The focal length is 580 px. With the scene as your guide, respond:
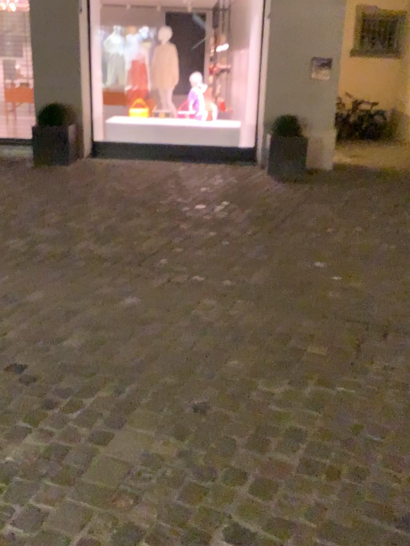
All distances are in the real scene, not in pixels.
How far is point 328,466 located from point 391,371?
85 cm

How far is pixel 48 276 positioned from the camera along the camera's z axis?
387 cm

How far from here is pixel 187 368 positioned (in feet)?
9.01

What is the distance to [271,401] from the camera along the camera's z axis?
2.50 metres

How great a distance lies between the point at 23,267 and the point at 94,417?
1.96 metres

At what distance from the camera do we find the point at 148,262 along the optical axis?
4219mm

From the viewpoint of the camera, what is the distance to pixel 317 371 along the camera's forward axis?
9.08 ft

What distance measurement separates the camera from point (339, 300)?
3632mm

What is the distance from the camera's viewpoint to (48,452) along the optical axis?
2132 millimetres

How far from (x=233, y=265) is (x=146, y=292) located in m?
0.82

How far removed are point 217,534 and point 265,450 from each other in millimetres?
441

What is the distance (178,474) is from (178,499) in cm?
11

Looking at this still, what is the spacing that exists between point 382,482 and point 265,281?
2.02m

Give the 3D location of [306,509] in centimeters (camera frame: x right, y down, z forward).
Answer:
(32, 75, 190)

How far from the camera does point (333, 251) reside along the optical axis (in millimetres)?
4525

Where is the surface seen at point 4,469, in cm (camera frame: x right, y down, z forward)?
(-69, 68, 205)

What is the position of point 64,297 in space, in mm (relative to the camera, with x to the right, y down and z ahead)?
(-844, 150, 3513)

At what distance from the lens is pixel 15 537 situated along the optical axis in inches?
69.9
